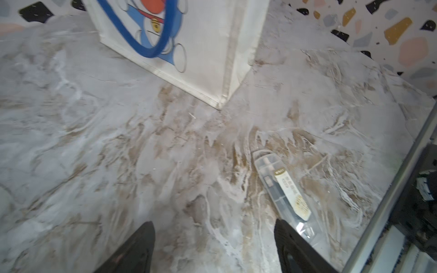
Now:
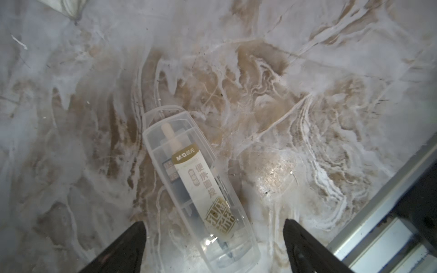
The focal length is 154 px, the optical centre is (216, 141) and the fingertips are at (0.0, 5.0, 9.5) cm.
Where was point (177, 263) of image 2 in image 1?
[271, 243]
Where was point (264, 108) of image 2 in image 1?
[308, 157]
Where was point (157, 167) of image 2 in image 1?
[261, 178]
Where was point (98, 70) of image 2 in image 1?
[228, 131]
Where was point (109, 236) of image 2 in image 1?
[229, 220]
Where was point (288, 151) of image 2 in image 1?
[324, 180]
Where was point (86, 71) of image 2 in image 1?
[222, 131]
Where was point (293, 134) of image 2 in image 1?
[325, 172]
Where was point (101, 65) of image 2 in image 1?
[230, 129]
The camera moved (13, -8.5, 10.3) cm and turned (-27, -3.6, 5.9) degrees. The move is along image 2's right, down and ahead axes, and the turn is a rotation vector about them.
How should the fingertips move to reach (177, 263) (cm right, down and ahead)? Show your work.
Match in image 1: (271, 243)
Lens distortion: small
Without the rotation = (271, 243) rotated by (27, 3.6, -5.9) degrees = (278, 154)
Disparity in y = 154 - 263 = -109 px
Pixels from centre = 154 - 141 = 13 px
Depth = (focal length * move down - pixels from centre * move ahead) / disparity = (154 * (-8.5) - 13 * 10.3) / (-109) = (-1309 - 133.9) / (-109) = -1442.9 / (-109) = 13.2 cm
Right of the camera ≈ -3.3 cm
Down from the camera ≈ 9.8 cm
Offset = (right, down, depth) - fingertips = (-3.3, 9.8, 13.2) - (0.0, 5.0, 9.5) = (-3.3, 4.8, 3.7) cm
Is that point where the fingertips would close? no
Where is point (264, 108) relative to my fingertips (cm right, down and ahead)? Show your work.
Match in image 1: (308, 157)
Lens distortion: small
Without the rotation = (308, 157) rotated by (27, 3.6, -5.9) degrees = (328, 69)
Disparity in x = 328 - 264 = 64 px
Pixels from centre = 328 - 216 = 112 px
Depth = (focal length * move right - pixels from centre * move ahead) / disparity = (154 * 13 - 112 * 10.3) / 64 = (2002 - 1153.6) / 64 = 848.4 / 64 = 13.3 cm
Right of the camera ≈ 4.2 cm
Down from the camera ≈ -2.7 cm
Offset = (right, down, depth) - fingertips = (4.2, -2.7, 13.3) - (0.0, 5.0, 9.5) = (4.2, -7.7, 3.8) cm
Is that point where the fingertips would close? no
